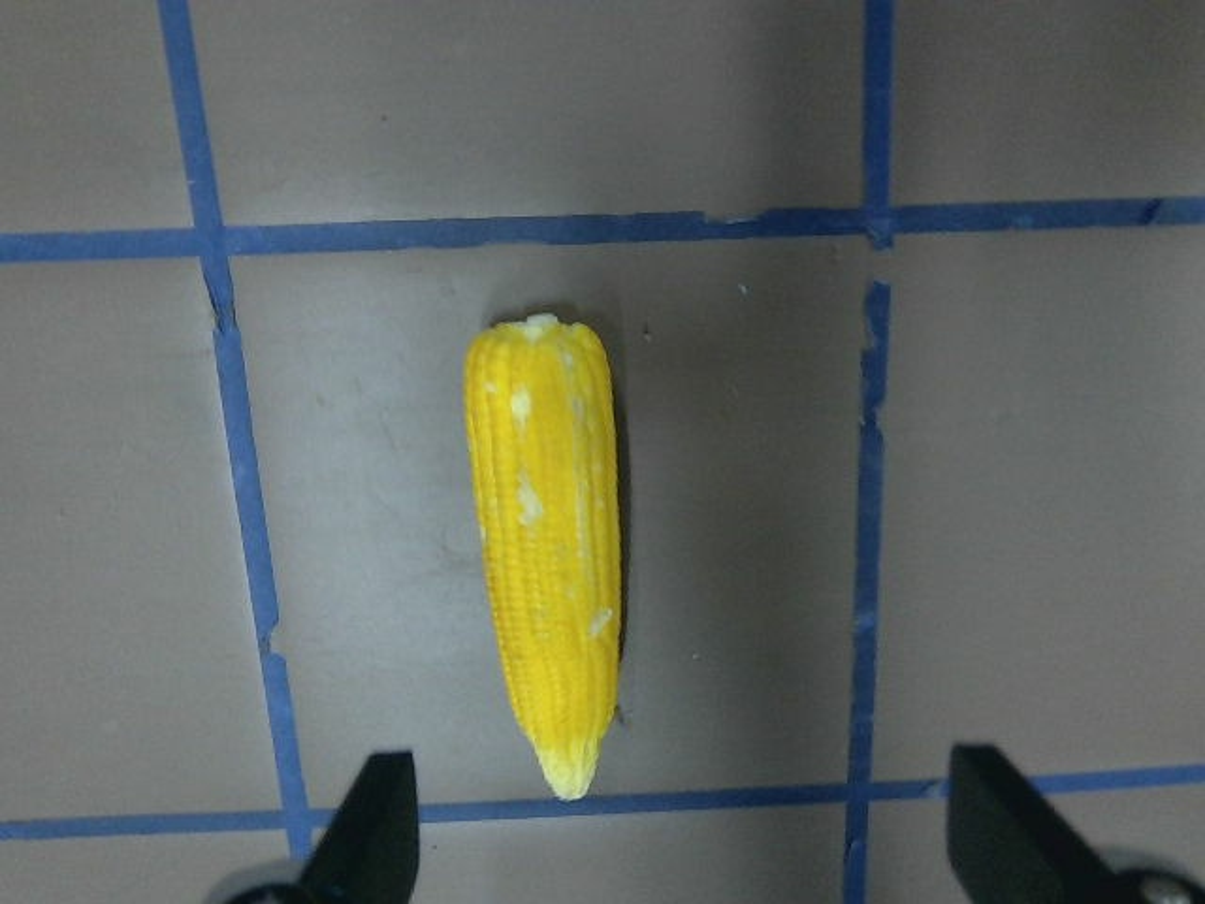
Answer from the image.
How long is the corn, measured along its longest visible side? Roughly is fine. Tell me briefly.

In the real world, the longest dimension of the corn is about 18 centimeters.

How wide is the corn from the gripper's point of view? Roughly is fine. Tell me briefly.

The corn is roughly 5 centimeters across.

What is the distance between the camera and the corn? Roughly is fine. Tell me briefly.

From the viewpoint of this photo, the corn is 28 centimeters away.

